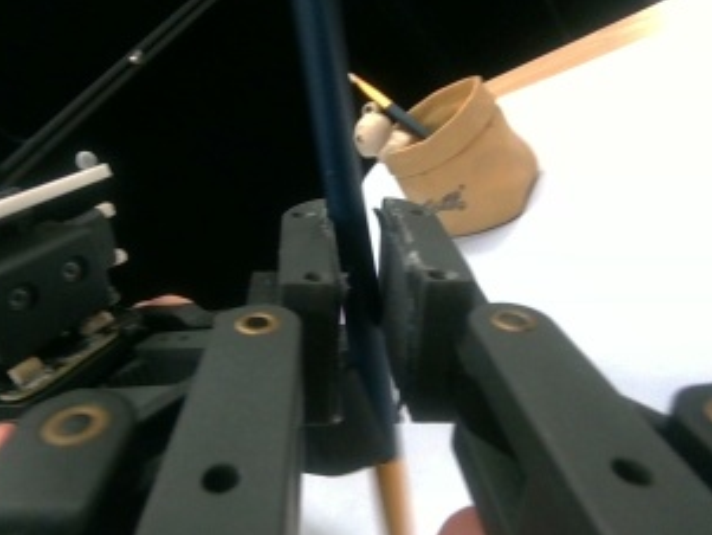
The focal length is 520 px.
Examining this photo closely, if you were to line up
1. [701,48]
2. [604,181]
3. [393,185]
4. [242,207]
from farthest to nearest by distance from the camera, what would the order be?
[242,207], [393,185], [701,48], [604,181]

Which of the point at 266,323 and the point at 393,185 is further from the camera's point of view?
the point at 393,185

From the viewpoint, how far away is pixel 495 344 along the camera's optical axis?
0.07 m

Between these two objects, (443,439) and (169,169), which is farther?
(169,169)

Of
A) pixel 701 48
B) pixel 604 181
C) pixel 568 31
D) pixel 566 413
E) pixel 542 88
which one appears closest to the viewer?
pixel 566 413

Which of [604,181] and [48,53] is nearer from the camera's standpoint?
[604,181]

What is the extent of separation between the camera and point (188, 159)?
1.08m

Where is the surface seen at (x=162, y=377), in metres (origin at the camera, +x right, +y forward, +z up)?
(-0.060, 0.156, -0.034)

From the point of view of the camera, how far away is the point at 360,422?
0.10 m

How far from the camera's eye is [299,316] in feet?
0.26

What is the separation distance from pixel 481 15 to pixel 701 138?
1.18 meters

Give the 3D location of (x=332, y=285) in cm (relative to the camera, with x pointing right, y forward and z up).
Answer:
(-0.4, 7.9, -0.3)

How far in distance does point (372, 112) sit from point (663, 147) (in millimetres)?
161

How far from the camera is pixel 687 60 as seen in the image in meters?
0.32

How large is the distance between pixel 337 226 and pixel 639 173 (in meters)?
0.23

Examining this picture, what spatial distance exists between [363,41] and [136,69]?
0.59 meters

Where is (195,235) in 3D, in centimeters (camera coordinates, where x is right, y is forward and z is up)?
(-34.8, 108.6, 6.9)

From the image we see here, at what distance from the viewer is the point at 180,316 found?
171mm

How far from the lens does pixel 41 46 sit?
0.93 meters

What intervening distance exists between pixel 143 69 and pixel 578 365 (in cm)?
115.0

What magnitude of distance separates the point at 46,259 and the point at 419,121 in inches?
10.53

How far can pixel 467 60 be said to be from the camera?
4.405 ft

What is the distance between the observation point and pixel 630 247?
0.24 meters
